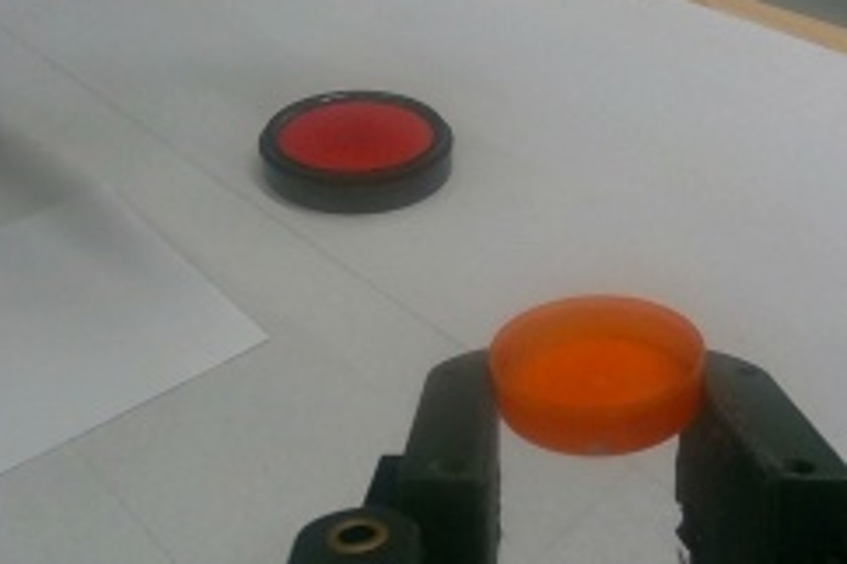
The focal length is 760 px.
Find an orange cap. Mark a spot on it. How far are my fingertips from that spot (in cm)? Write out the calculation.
Where the fingertips would meet: pixel (583, 414), depth ≈ 11.2 cm
Orange cap: pixel (596, 373), depth ≈ 9.9 cm
Forward = object depth − fingertip depth = 9.9 − 11.2 = -1.3 cm
Right of the fingertips ≈ 0.1 cm
Down from the fingertips ≈ -0.6 cm
Distance = √(forward² + right² + down²) = √((-1.3)² + 0.1² + (-0.6)²) = 1.4 cm
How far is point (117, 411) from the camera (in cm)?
19.1
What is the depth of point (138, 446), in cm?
18.4
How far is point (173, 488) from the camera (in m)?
0.175
